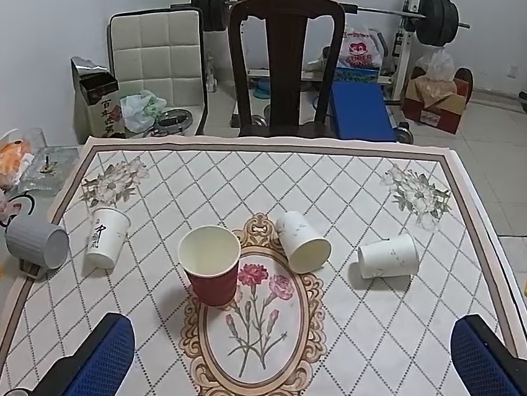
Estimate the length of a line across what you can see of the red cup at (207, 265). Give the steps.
True span ≈ 11.5 cm
Opposite edges: (204, 303), (212, 225)
Span in the image = √((212 - 204)² + (303 - 225)²) = 78 px
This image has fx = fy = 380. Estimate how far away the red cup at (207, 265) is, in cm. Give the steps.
Depth = focal length · true span / span in the image = 380 · 11.5 / 78 = 56.0 cm
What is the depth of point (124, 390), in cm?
45.6
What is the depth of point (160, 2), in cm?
191.8
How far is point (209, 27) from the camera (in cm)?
193.8
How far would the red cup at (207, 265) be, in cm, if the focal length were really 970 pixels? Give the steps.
Depth = focal length · true span / span in the image = 970 · 11.5 / 78 = 143.0 cm
